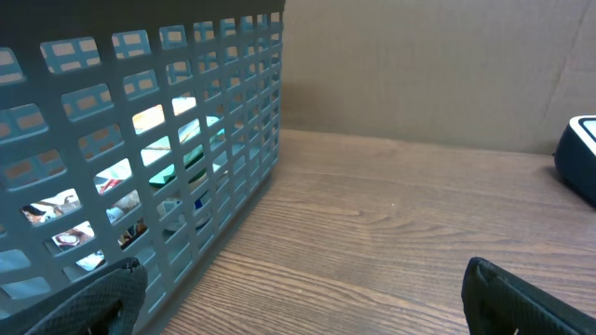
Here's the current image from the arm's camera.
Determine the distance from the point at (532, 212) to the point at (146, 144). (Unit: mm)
Around 472 millimeters.
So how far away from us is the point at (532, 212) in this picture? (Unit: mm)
Around 406 millimeters.
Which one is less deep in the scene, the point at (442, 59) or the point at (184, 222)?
The point at (184, 222).
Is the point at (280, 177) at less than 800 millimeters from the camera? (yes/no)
Yes.
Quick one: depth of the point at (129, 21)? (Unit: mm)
Around 173 millimeters.
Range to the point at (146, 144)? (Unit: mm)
Around 206 millimeters.
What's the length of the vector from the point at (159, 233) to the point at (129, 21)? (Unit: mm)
Around 151 millimeters.
